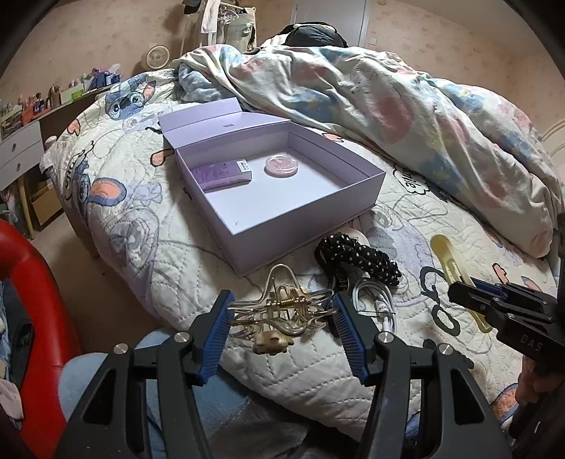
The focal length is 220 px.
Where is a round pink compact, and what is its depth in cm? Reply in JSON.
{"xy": [281, 165], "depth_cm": 34.2}
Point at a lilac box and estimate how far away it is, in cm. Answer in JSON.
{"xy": [297, 217], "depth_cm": 20.3}
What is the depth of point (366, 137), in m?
0.465
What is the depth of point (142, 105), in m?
0.553
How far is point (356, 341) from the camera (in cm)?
7.7
